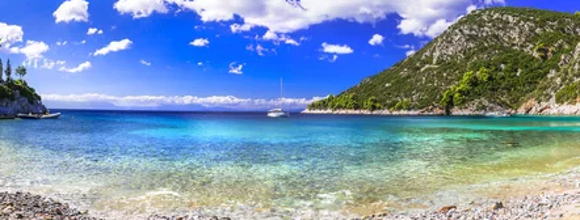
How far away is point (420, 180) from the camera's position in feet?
63.5

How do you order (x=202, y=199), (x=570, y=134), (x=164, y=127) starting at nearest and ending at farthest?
(x=202, y=199), (x=570, y=134), (x=164, y=127)

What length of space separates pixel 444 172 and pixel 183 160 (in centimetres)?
1778

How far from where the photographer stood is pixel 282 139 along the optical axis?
4666 centimetres

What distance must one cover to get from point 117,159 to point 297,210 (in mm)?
19331

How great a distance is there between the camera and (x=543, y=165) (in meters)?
23.0

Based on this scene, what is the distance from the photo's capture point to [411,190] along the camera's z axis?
1695cm

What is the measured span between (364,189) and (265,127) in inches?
2361

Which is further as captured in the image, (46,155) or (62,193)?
(46,155)

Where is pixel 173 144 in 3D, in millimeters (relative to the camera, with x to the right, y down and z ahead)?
(-12146, 3667, 40234)

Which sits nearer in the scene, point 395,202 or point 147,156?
point 395,202

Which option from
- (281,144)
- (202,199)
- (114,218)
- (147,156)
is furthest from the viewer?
(281,144)

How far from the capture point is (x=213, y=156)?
30425 mm

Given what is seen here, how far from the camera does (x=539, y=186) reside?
16721 mm

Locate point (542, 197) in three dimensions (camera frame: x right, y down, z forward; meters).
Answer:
(9.45, 3.27, 13.89)

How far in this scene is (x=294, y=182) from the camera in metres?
19.3

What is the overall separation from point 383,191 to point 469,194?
139 inches

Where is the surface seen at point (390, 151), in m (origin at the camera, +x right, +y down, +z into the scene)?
(8.84, 3.65, 33.06)

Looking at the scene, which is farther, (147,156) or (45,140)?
(45,140)

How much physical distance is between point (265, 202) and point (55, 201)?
27.1 ft

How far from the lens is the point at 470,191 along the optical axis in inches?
644

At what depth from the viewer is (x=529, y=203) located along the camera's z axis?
12.9 m

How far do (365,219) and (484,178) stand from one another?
1011 centimetres
